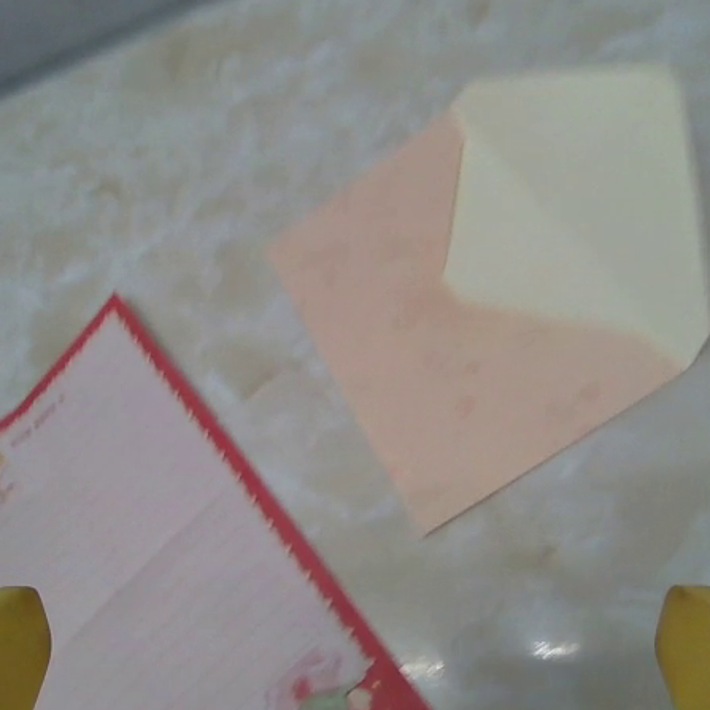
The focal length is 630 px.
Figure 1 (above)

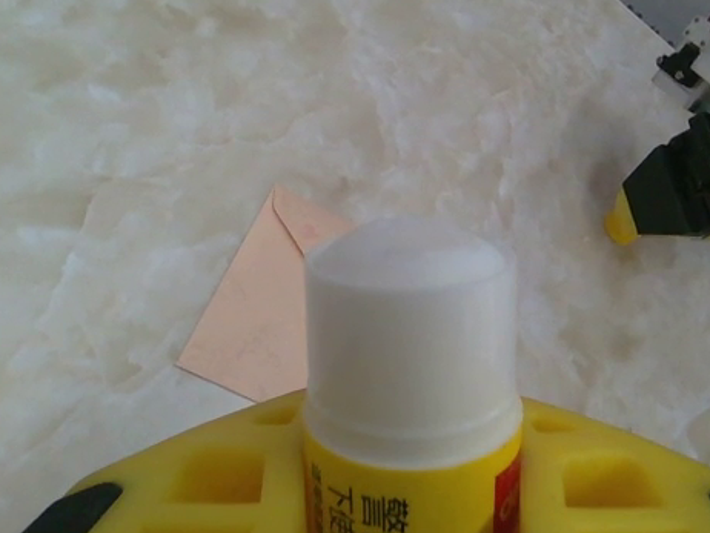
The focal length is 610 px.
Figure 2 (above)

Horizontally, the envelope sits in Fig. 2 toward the left.
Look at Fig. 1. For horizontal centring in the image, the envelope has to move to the left.
